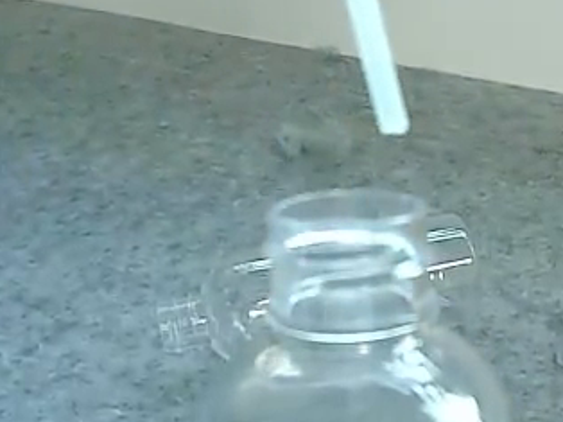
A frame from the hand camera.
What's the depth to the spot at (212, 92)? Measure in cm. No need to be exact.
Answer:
47 centimeters
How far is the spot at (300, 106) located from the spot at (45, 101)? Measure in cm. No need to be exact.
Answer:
14 centimeters
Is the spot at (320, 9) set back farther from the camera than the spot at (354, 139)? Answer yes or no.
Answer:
Yes
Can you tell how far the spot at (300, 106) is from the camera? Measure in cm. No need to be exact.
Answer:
45 centimeters
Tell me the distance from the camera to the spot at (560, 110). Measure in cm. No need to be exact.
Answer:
43 centimeters
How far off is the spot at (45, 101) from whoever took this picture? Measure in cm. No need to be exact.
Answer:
47 centimeters
